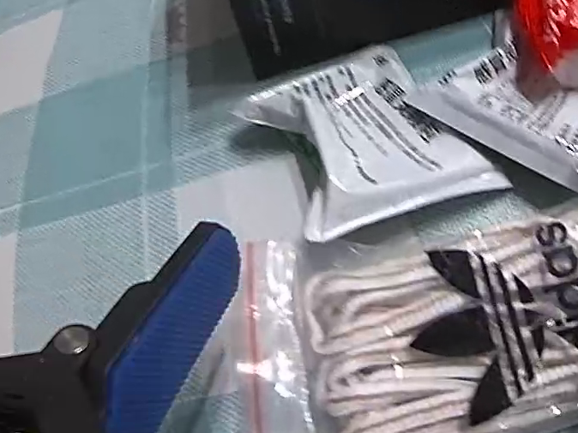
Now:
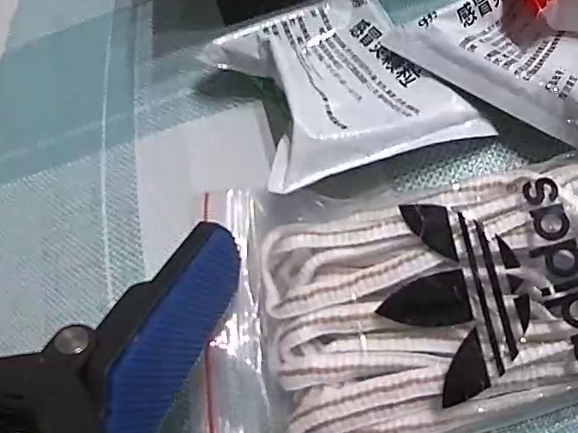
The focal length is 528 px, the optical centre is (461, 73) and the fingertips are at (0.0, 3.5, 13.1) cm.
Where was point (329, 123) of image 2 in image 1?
[359, 177]
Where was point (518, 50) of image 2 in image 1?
[530, 105]
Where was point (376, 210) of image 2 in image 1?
[408, 256]
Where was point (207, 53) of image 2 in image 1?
[242, 109]
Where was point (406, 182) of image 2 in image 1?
[431, 230]
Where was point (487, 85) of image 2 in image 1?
[502, 139]
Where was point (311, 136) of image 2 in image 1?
[343, 190]
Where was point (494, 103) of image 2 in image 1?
[509, 155]
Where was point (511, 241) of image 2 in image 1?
[527, 280]
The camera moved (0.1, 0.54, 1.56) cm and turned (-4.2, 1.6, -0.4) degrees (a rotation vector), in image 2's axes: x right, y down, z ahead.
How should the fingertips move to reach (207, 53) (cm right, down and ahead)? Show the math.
Match in image 1: (242, 109)
Lens distortion: too large to triangulate
Depth ≈ 15.0 cm
Right of the camera ≈ -7.9 cm
Down from the camera ≈ -0.6 cm
From the fingertips = (right, down, depth) − fingertips = (-7.9, -0.6, 15.0) − (0.0, 3.5, 13.1) = (-7.9, -4.1, 1.9) cm
Between the fingers? no
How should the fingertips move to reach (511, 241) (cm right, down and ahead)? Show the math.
Match in image 1: (527, 280)
Lens distortion: too large to triangulate
Depth ≈ 10.9 cm
Right of the camera = (x − centre x) × depth ÷ focal length = (511 − 461) × 10.9 ÷ 528 = 1.0 cm
Down from the camera = (y − centre y) × depth ÷ focal length = (241 − 73) × 10.9 ÷ 528 = 3.5 cm
From the fingertips = (right, down, depth) − fingertips = (1.0, 3.5, 10.9) − (0.0, 3.5, 13.1) = (1.0, 0.0, -2.2) cm
Between the fingers? yes
